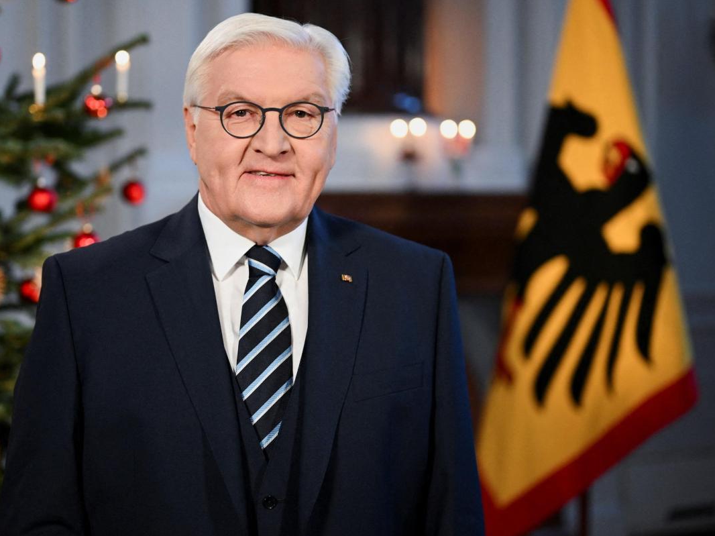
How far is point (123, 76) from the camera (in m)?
2.435
